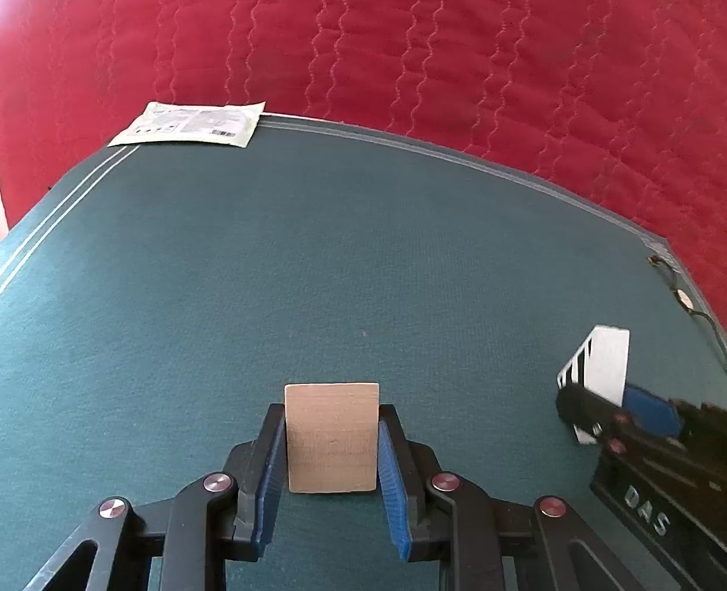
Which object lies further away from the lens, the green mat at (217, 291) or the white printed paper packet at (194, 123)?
My answer is the white printed paper packet.
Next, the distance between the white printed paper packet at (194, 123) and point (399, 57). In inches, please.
That's roughly 9.0 in.
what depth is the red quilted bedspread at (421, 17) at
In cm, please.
Depth: 30.6 cm.
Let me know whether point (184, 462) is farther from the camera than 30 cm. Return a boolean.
false
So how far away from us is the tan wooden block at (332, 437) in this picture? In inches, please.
Approximately 4.3 in.
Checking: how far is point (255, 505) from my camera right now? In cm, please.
Close to 6.7 cm.
